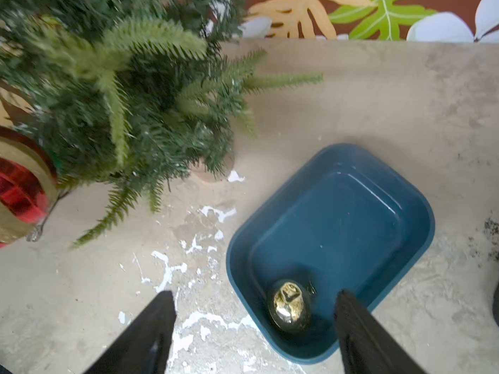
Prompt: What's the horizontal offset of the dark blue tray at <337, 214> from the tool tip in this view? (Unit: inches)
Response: 5.0 inches to the right

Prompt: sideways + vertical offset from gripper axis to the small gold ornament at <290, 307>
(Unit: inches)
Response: 1.7 inches to the right / 7.0 inches down

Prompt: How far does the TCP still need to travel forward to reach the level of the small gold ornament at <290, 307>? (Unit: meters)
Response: ~0.125 meters

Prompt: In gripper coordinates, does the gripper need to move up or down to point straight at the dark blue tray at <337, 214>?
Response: Down

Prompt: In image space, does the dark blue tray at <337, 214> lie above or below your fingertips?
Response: Above

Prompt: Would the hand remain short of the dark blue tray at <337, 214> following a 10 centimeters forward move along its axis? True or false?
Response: True

